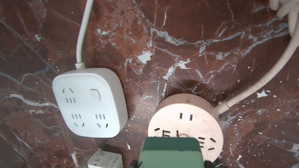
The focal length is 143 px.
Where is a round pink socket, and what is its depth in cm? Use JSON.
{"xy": [187, 119], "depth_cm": 18.0}
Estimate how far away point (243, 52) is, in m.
0.168
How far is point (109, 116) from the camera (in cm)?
20.3
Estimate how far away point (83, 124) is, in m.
0.220
